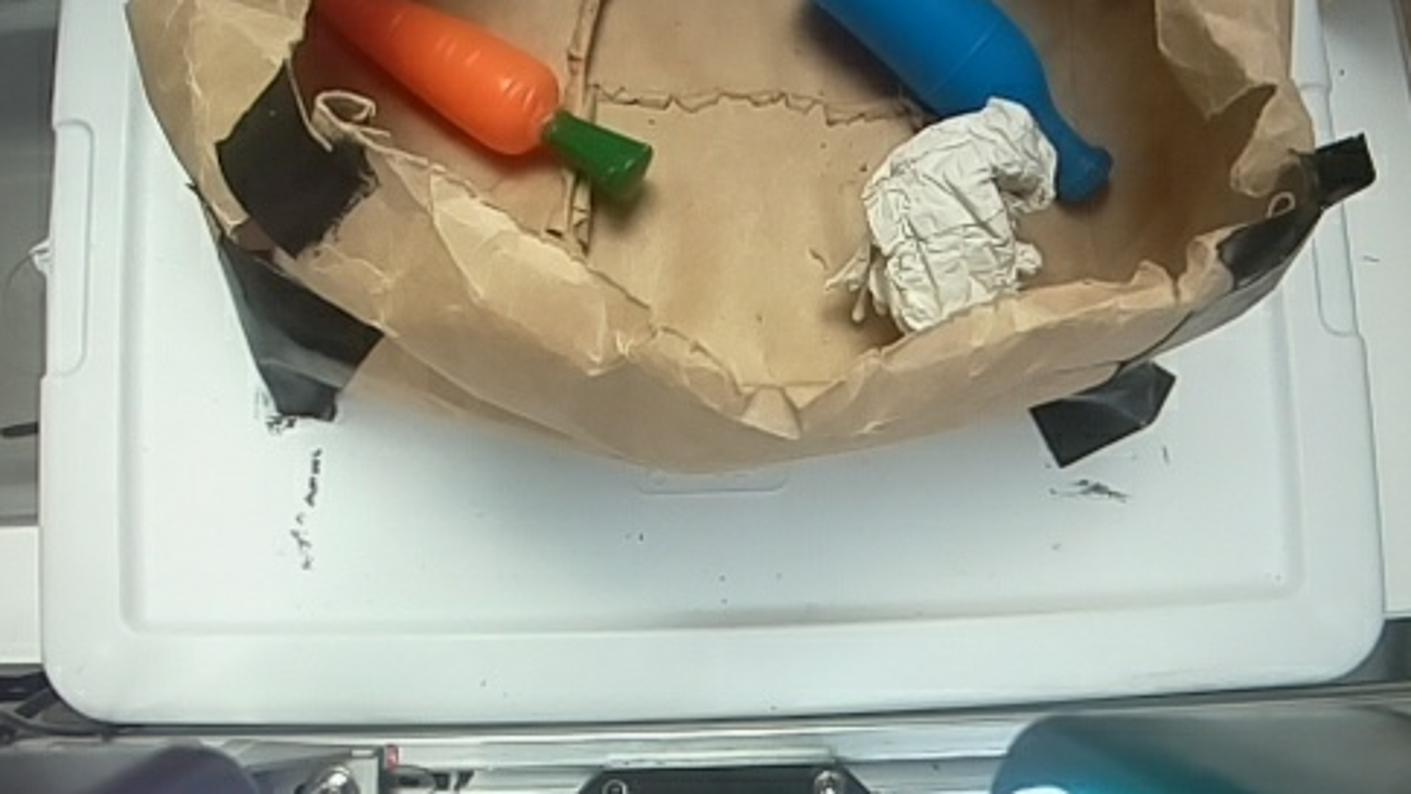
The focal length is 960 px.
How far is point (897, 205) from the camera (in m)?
0.248
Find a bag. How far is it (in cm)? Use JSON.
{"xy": [586, 353], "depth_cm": 16.9}
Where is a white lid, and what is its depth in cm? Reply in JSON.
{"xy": [670, 562], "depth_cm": 28.9}
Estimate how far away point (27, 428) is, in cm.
37.8
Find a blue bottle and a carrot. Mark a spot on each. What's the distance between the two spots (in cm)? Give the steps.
Blue bottle: pixel (946, 33), depth ~ 26.4 cm
Carrot: pixel (458, 65), depth ~ 27.1 cm
Gap in the image plane ~ 13.8 cm
Depth gap = 27.1 - 26.4 = 0.7 cm
Total distance = sqrt(gap in the image plane**2 + depth gap**2) = sqrt(13.8**2 + 0.7**2) = 13.8 cm
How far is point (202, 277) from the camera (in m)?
0.301
